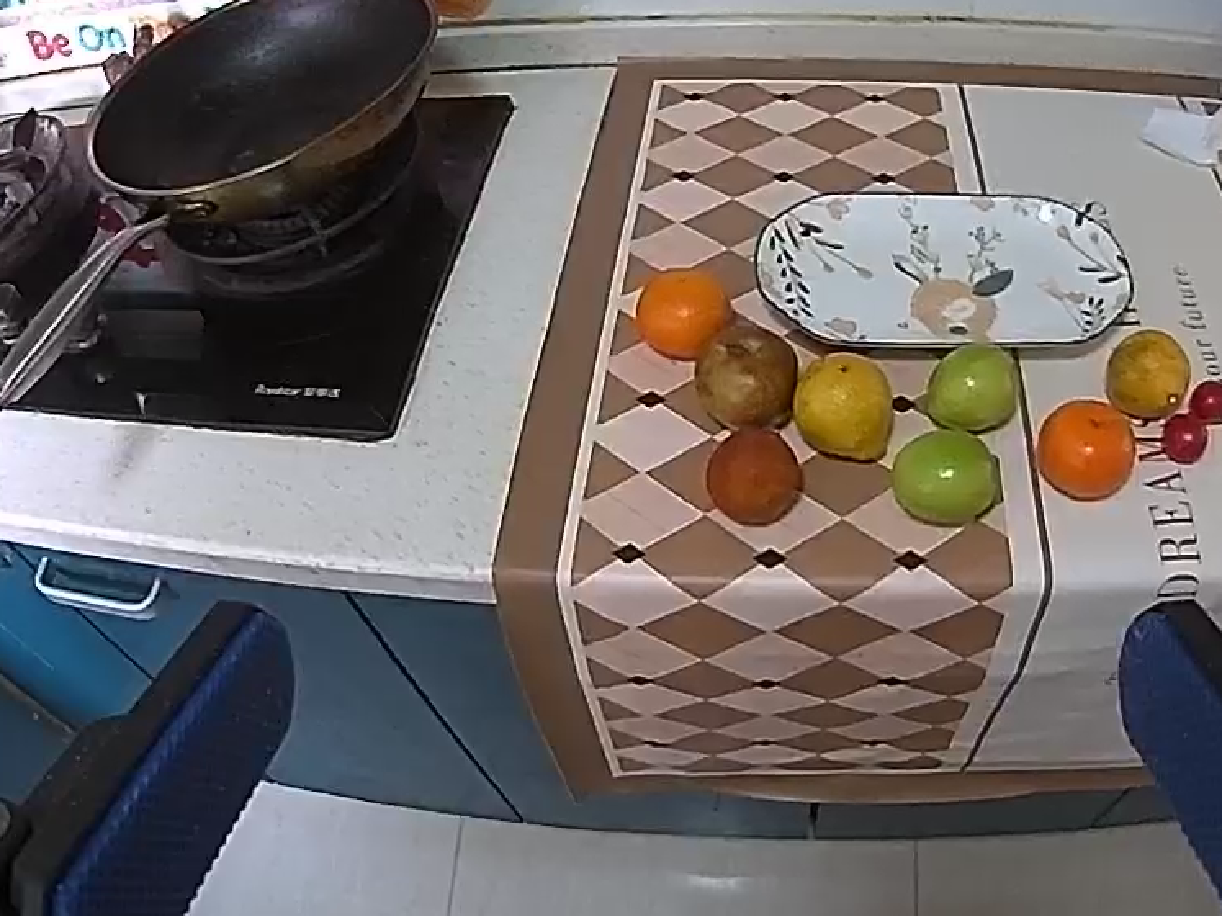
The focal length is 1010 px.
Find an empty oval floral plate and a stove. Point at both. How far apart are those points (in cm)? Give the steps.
Empty oval floral plate: at (944, 272), depth ≈ 73.6 cm
Stove: at (156, 316), depth ≈ 75.4 cm
Offset in the image plane ≈ 64.1 cm
Depth offset = 75.4 - 73.6 = 1.8 cm
Straight-line distance = sqrt(offset in the image plane^2 + depth offset^2) = sqrt(64.1^2 + 1.8^2) = 64.1 cm
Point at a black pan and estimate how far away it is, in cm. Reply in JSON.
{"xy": [262, 94], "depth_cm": 83.1}
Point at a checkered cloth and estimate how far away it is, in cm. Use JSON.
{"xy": [794, 594], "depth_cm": 57.3}
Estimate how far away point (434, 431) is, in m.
0.666
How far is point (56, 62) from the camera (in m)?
1.001
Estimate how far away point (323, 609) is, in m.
0.655
